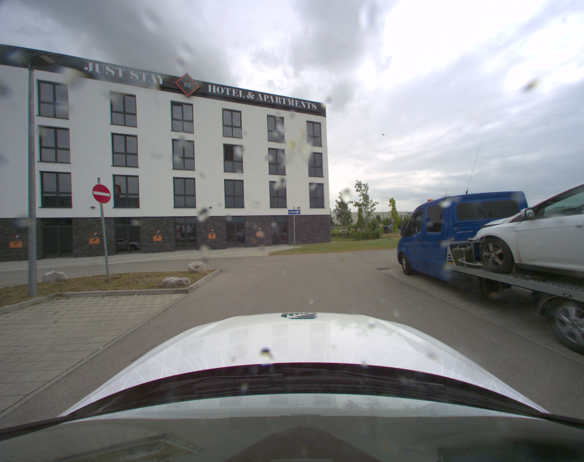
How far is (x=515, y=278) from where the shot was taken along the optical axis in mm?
3323

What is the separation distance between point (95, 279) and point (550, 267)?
35.9 ft

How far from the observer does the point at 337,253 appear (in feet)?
42.8

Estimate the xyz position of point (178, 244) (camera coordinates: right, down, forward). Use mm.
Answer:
(-9958, 1254, 18492)

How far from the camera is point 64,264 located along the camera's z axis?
12.6 m

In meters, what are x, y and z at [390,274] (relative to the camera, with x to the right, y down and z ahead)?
(3.13, 1.47, 7.25)

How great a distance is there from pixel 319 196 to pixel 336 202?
962 cm

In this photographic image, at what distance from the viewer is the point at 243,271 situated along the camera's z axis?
8.12 m

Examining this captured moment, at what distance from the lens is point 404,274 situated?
7193mm

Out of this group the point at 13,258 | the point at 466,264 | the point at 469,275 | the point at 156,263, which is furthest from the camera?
the point at 13,258

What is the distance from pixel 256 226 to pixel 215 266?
1092cm

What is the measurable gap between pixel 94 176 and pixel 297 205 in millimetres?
16260

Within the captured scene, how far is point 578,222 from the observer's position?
103 inches

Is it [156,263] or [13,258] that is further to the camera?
[13,258]

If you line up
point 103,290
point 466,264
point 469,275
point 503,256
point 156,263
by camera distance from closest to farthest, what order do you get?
point 503,256
point 469,275
point 466,264
point 103,290
point 156,263

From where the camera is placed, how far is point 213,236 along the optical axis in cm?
1902

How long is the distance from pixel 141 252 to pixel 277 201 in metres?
12.0

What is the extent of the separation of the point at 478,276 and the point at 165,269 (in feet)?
33.6

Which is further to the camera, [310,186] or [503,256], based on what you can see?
[310,186]

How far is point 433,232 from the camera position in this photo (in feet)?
18.1

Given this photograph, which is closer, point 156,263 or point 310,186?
point 156,263

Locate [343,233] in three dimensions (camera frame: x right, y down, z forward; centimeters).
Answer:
(775, 55, 3542)

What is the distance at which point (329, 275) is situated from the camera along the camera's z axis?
7328mm
